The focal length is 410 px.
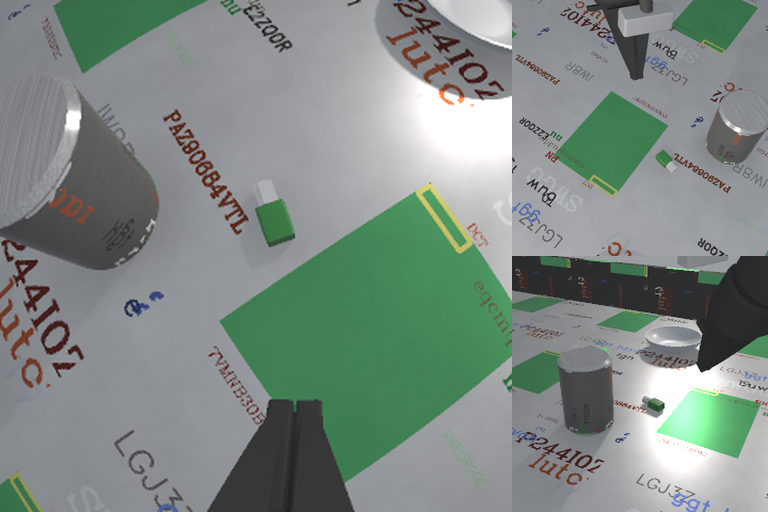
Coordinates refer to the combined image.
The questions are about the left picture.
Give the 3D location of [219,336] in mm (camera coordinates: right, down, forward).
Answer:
(-22, 46, 232)

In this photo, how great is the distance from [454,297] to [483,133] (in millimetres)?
119

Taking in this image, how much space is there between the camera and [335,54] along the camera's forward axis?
0.866ft

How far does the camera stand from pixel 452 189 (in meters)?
0.234

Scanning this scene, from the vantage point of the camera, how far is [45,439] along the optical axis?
0.233m

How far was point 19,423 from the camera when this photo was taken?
9.35 inches

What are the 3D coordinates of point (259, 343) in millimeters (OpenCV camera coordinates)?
(1, 50, 229)

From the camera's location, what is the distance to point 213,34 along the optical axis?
0.918ft

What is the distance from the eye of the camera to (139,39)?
288 millimetres

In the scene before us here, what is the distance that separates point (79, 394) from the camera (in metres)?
0.236

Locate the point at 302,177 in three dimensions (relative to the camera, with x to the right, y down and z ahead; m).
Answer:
(0.027, -0.048, 0.246)

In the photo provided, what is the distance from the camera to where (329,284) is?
0.231 m

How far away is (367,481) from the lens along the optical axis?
0.204 metres
